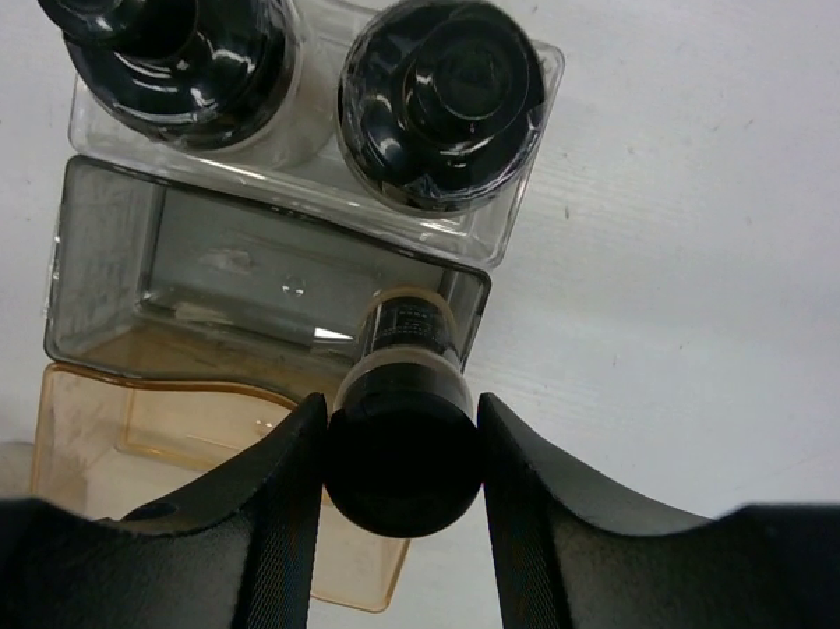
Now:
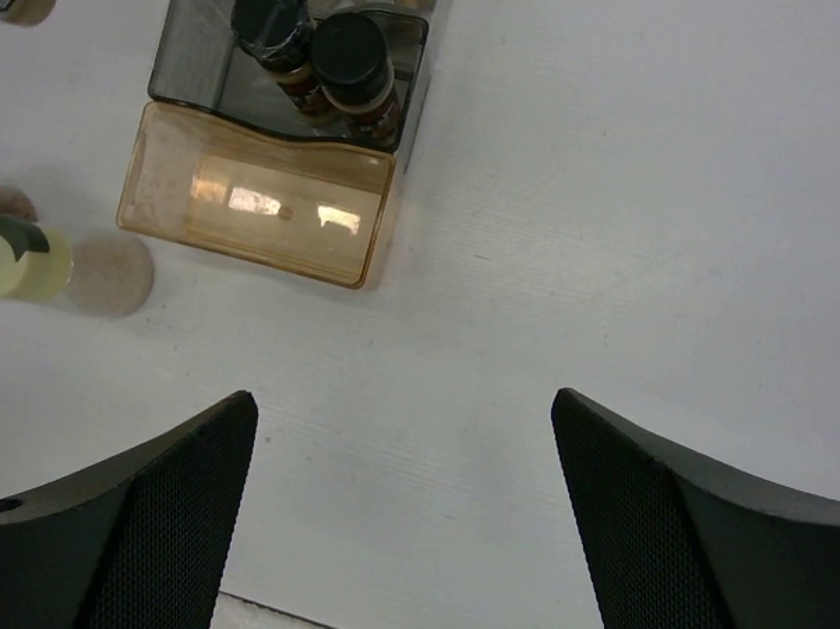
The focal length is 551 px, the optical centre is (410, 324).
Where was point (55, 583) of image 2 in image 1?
on the gripper
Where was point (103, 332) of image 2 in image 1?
hidden
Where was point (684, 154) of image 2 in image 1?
[769, 377]
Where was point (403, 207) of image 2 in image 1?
hidden
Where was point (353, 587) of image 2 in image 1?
out of view
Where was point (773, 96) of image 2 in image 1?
out of view
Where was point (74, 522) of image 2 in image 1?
on the gripper
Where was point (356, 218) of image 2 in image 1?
hidden
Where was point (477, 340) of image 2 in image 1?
hidden
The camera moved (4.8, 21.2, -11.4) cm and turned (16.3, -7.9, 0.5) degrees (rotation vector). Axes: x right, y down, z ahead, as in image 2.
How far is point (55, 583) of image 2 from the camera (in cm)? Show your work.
In image 1: it moves with the camera, so can't triangulate
Depth: about 6.7 cm
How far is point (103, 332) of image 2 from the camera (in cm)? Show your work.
In image 1: hidden, so can't triangulate
Depth: about 40.0 cm
